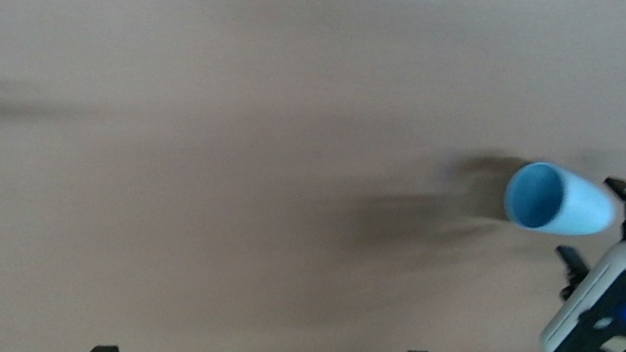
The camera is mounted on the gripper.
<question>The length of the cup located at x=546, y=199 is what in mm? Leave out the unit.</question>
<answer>132</answer>
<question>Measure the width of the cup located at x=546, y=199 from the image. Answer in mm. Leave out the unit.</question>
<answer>71</answer>
